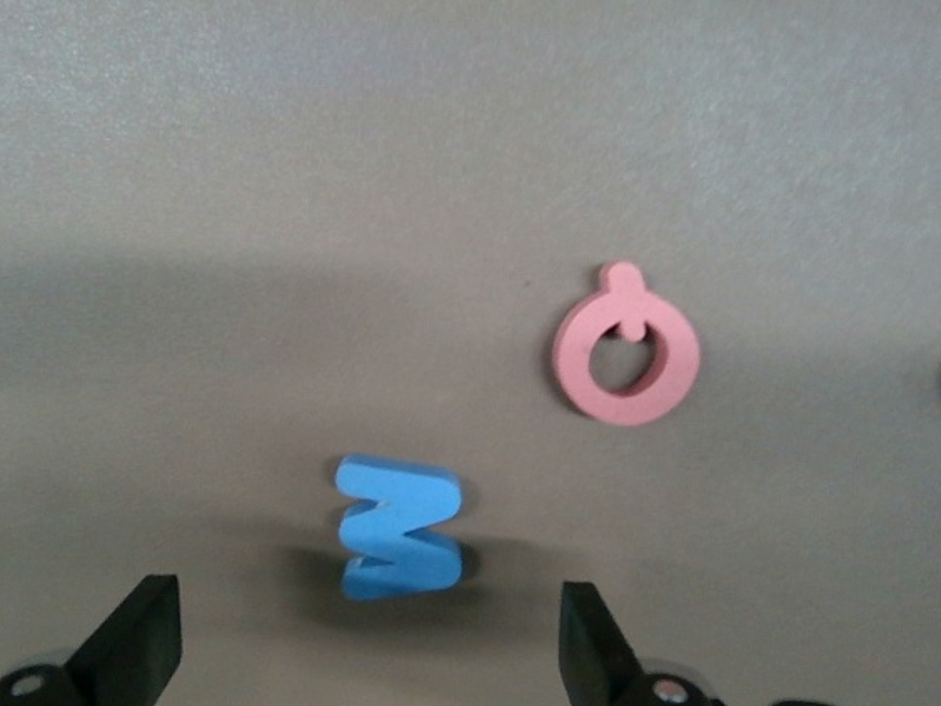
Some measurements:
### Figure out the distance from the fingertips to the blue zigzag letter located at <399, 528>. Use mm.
22 mm.

